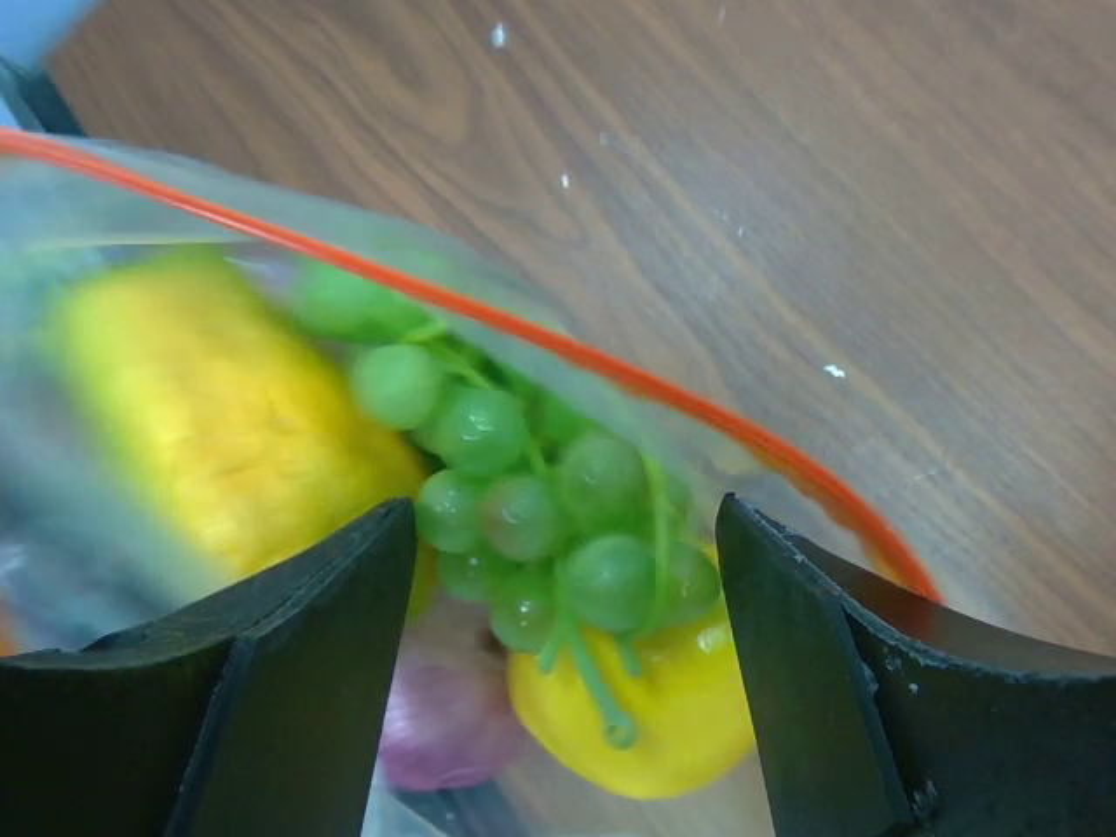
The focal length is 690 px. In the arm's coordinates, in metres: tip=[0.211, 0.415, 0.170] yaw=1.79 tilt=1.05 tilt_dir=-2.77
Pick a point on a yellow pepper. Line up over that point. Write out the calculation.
Yellow pepper: at (222, 414)
Where the gripper would land: (661, 525)
Offset right in the picture ≈ -0.086 m
Offset up in the picture ≈ 0.024 m
Picture right, in the arm's axes = (cos(yaw), sin(yaw)) = (cos(1.79), sin(1.79)) = (-0.217, 0.976)
Picture up, in the arm's axes = (-sin(yaw), cos(yaw)) = (-0.976, -0.217)
Move = offset right × picture right + offset up × picture up = -0.086 × (-0.217, 0.976) + 0.024 × (-0.976, -0.217) = (-0.005, -0.089) m
Target = tip + move = (0.211, 0.415) + (-0.005, -0.089) = (0.206, 0.326) m
Length of the move = √((-0.005)² + (-0.089)²) = 0.089 m
Already lined up (within 0.02 m)? 0.089 ≥ 0.02, so no
